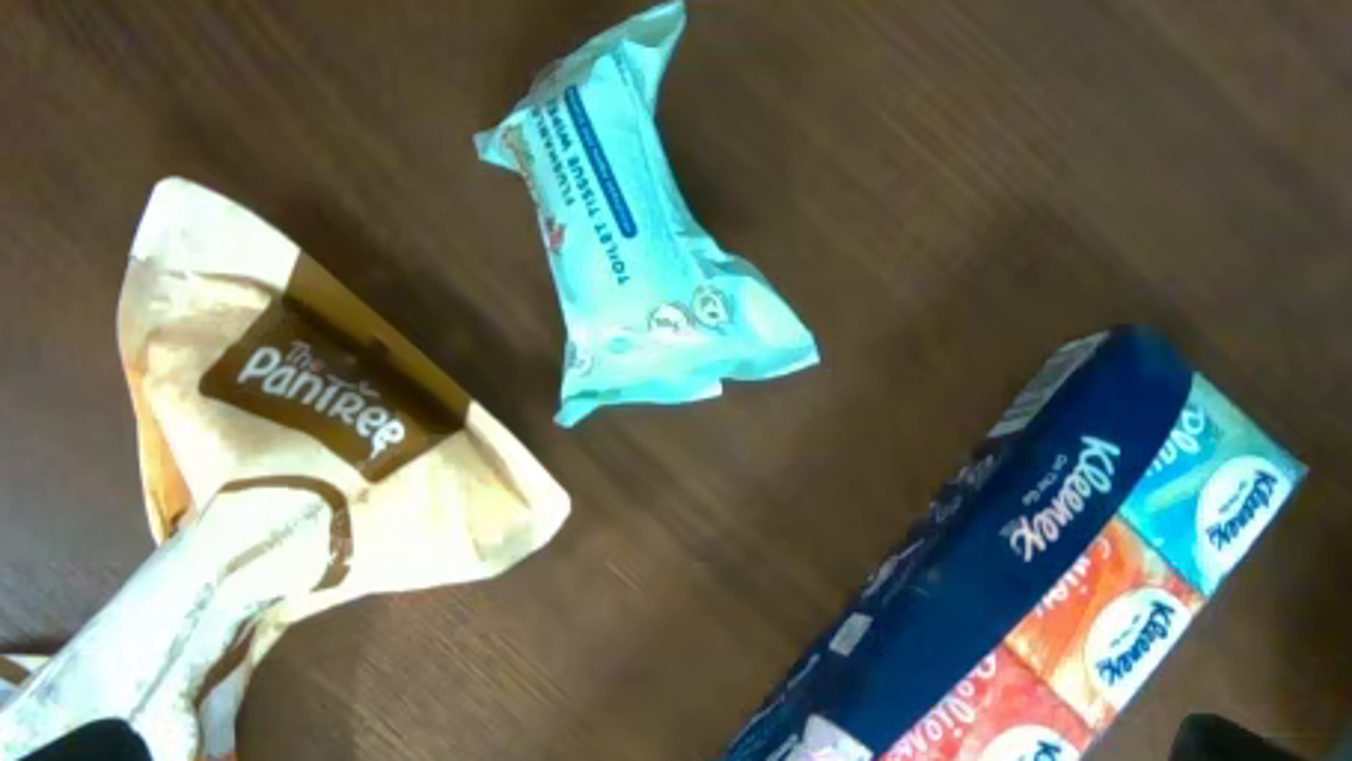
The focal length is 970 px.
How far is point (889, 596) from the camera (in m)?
0.293
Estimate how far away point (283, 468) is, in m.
0.262
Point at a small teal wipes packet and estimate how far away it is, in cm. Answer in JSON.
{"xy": [676, 313], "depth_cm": 28.2}
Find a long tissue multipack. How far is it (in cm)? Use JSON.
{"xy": [901, 759], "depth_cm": 26.6}
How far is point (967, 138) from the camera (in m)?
0.352
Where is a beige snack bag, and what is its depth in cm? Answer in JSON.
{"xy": [346, 489], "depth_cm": 27.1}
